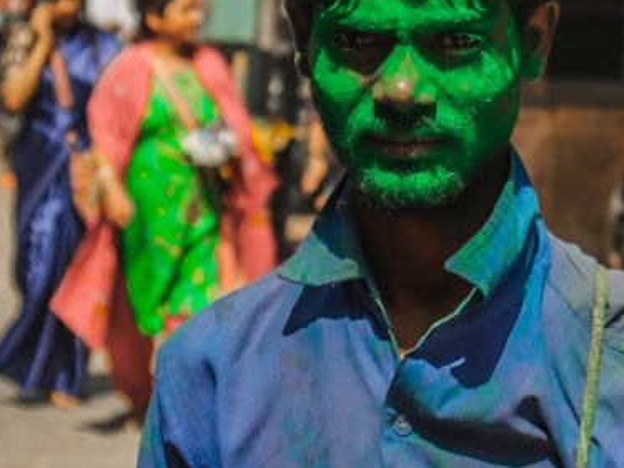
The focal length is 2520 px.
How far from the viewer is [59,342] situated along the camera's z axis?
10.0 m

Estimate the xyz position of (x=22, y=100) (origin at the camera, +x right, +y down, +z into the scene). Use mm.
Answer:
(-1142, -526, 9984)

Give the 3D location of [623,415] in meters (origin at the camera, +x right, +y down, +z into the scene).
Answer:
(0.28, 0.16, 2.25)

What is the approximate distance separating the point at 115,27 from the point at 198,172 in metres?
6.92

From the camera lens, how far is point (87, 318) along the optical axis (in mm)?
9202

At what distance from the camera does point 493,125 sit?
236cm

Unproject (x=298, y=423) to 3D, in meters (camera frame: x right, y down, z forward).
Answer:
(-0.01, 0.17, 2.32)

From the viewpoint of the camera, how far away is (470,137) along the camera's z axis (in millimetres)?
2340

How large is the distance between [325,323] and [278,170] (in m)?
9.48

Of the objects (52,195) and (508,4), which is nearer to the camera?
(508,4)

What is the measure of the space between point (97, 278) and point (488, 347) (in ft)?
23.1

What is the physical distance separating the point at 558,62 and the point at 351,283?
17136mm

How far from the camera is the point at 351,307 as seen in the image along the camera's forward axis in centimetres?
236

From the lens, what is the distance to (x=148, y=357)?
9.35 meters

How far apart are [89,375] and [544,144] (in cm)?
394

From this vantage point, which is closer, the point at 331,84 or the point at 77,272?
the point at 331,84

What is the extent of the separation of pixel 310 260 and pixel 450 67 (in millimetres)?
227

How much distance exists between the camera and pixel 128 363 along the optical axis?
933cm

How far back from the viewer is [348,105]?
236cm

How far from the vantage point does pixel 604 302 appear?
2332mm
